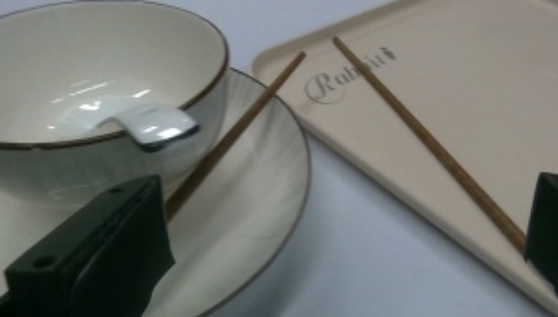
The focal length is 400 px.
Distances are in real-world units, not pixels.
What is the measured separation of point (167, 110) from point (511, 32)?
371 millimetres

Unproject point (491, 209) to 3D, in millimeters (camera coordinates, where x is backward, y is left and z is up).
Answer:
(-208, -116, -28)

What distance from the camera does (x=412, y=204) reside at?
0.676 feet

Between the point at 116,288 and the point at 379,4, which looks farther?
the point at 379,4

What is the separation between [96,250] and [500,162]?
0.242 metres

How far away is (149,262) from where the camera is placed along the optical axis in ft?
0.278

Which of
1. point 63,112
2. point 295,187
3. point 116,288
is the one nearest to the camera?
point 116,288

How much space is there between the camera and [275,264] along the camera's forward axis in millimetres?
186

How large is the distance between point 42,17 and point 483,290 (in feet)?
0.814

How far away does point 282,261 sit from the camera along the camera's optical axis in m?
0.187

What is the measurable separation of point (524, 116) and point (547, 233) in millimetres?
231

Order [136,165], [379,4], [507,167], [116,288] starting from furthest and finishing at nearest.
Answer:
[379,4]
[507,167]
[136,165]
[116,288]

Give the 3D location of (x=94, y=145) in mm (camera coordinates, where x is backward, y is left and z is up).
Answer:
(-131, 59, 4)

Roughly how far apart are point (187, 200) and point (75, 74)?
0.087 meters

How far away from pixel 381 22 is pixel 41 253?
0.354 m

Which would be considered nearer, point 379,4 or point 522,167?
point 522,167

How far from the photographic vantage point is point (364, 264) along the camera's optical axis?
0.187 meters

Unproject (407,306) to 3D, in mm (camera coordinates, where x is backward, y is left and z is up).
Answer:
(-173, -58, -67)

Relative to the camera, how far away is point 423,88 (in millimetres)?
290

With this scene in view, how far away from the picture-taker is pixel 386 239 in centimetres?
19.8

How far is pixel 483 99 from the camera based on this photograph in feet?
0.938

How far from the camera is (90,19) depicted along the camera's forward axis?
0.208 meters

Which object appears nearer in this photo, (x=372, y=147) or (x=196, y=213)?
(x=196, y=213)
